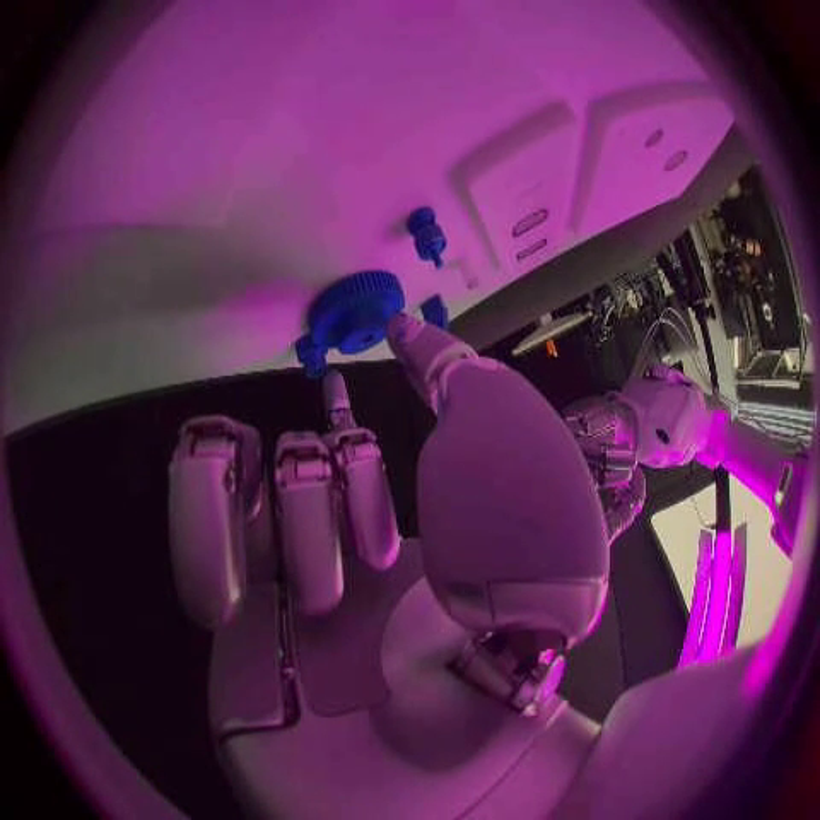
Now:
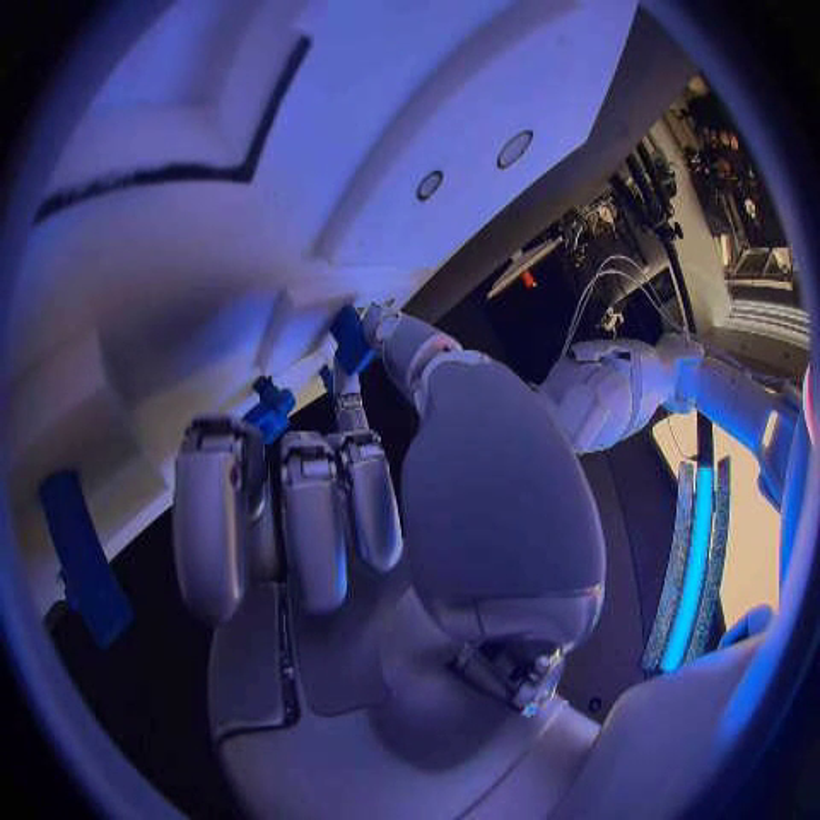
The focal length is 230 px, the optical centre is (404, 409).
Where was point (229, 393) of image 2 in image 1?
[406, 175]
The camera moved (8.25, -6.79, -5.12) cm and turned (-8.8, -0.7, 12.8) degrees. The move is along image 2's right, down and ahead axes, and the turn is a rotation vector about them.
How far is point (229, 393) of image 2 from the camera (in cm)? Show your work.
Same point in image 1: (406, 175)
Lens distortion: too large to triangulate
Depth ≈ 10.6 cm
